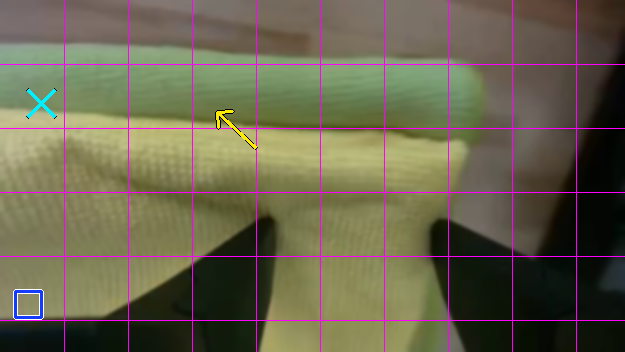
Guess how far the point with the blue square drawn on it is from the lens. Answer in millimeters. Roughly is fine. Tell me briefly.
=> Around 125 millimetres.
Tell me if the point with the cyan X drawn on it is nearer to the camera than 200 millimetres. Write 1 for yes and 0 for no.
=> 1
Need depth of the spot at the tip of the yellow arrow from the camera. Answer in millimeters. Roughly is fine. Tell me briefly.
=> Close to 105 millimetres.
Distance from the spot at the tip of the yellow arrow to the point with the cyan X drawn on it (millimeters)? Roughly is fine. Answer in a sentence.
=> My estimate is 46 millimetres.
